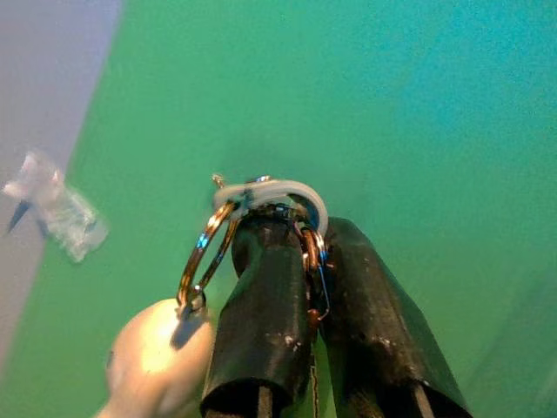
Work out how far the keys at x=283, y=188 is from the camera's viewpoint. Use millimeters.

89

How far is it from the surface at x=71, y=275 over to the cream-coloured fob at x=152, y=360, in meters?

0.083

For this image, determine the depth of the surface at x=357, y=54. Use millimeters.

100

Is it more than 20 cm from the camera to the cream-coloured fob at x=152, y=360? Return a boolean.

false

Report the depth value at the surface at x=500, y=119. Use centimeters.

9.1

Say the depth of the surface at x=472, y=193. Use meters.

0.093

